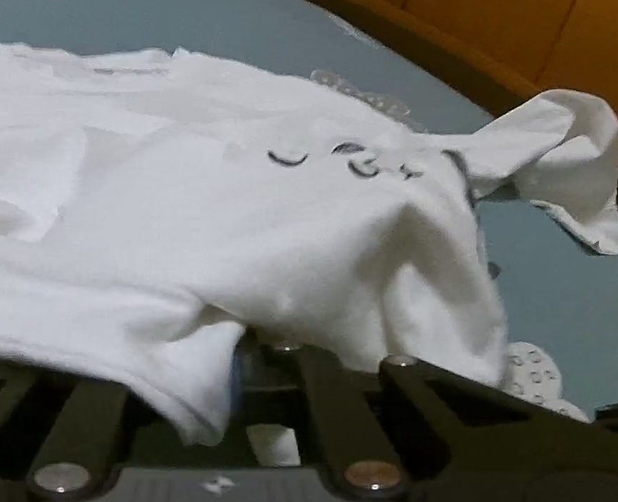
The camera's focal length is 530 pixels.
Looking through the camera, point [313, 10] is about 88 centimetres away.
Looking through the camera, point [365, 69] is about 67 centimetres away.
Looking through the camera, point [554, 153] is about 46 centimetres away.
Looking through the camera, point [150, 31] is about 47 centimetres away.
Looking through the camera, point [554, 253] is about 44 centimetres away.
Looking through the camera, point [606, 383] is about 32 centimetres away.
